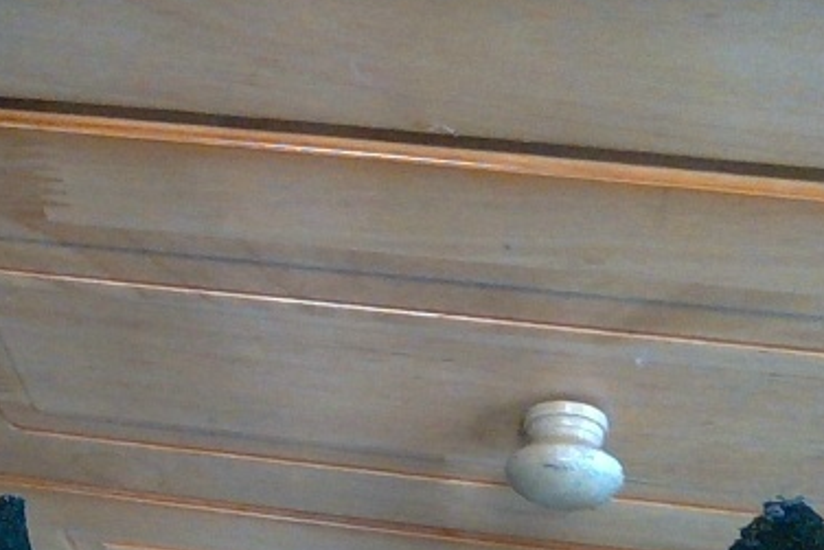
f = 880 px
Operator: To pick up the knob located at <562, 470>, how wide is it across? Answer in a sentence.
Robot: Side to side, the width of the knob located at <562, 470> is about 2.0 centimetres.
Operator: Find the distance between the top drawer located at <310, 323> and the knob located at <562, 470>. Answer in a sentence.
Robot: In the real scene, the top drawer located at <310, 323> and the knob located at <562, 470> are separated by 6.0 centimetres, point to point.
